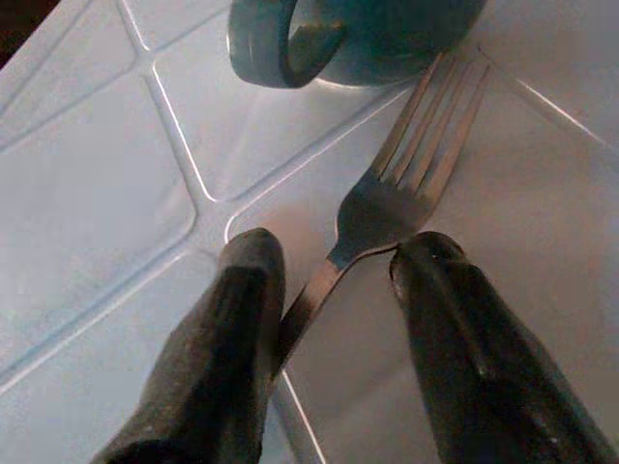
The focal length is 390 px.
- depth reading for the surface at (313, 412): 91 mm
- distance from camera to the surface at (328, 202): 120 mm
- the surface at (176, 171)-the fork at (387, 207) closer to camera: the fork at (387, 207)
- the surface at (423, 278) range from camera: 80 mm
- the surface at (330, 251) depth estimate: 113 mm
